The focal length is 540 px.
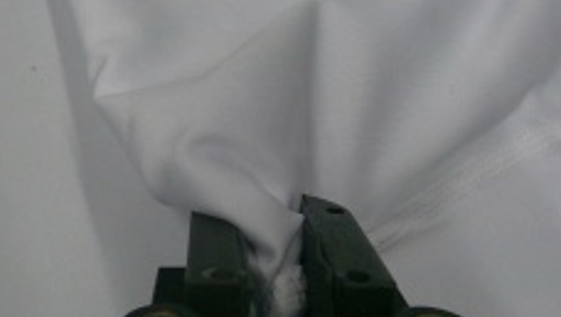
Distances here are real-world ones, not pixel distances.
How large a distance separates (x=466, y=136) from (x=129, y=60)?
0.073m

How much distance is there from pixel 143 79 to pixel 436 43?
66mm

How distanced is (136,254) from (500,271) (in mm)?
67

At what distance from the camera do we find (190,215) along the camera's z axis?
9.2 cm

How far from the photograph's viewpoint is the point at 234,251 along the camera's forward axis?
0.079m

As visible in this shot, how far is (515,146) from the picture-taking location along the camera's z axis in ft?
0.394

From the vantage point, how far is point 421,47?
4.97 inches

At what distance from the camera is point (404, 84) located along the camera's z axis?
0.392ft

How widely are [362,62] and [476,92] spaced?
26 millimetres

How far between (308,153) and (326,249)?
0.032 metres

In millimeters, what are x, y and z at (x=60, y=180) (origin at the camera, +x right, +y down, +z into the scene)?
(-48, 5, 112)

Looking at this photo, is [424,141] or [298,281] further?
[424,141]

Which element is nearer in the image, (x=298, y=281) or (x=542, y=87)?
(x=298, y=281)

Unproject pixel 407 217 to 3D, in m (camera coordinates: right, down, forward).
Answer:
(0.024, 0.012, 0.107)

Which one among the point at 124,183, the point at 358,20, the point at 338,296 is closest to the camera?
the point at 338,296

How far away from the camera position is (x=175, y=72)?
11.5cm

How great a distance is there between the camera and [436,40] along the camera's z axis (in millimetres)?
129

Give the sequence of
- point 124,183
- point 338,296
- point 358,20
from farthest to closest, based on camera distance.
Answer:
1. point 358,20
2. point 124,183
3. point 338,296

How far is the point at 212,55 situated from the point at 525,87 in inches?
2.75

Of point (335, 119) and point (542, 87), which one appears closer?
point (335, 119)

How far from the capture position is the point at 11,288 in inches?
4.26

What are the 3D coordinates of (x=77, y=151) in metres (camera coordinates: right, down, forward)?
(-0.044, -0.002, 0.113)

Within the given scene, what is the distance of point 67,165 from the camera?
0.365ft
